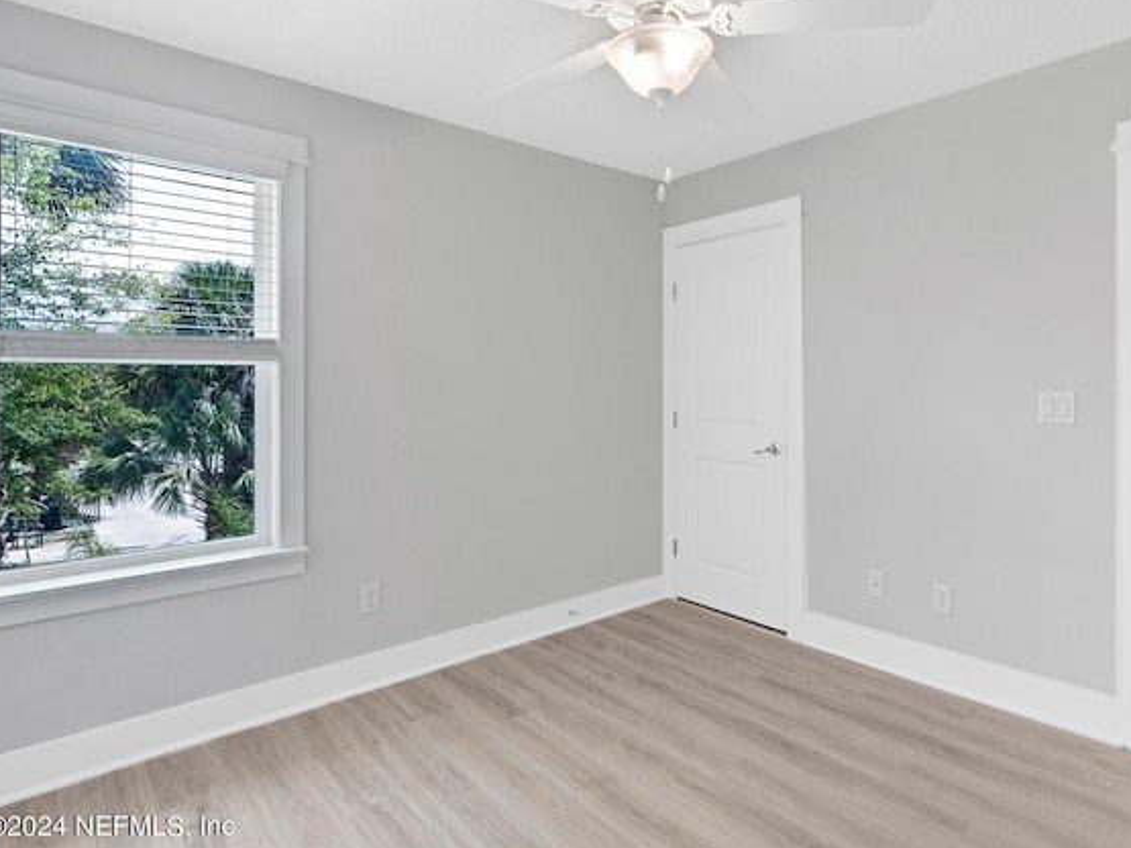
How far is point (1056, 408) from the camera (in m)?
2.610
